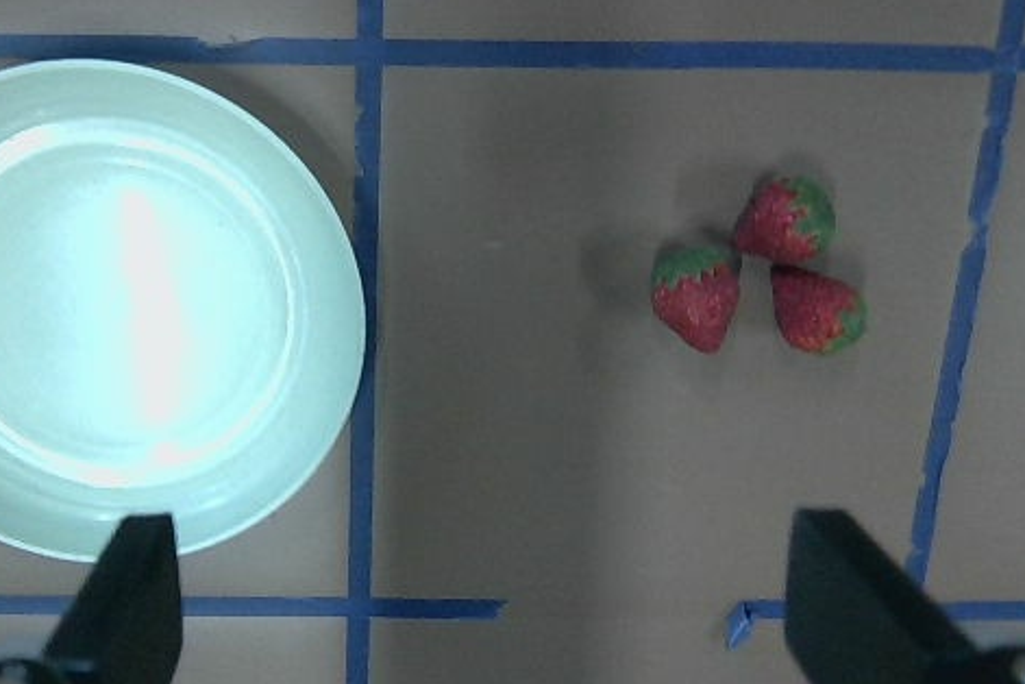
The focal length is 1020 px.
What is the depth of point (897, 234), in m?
0.400
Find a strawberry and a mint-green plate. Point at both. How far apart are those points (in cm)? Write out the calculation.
Strawberry: at (690, 279), depth: about 37.6 cm
Mint-green plate: at (96, 308), depth: about 39.7 cm
Gap in the image plane: about 22.6 cm
Depth gap = 39.7 - 37.6 = 2.1 cm
Distance = sqrt(gap in the image plane^2 + depth gap^2) = sqrt(22.6^2 + 2.1^2) = 22.7 cm
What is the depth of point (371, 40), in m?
0.377
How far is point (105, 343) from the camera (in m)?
0.401
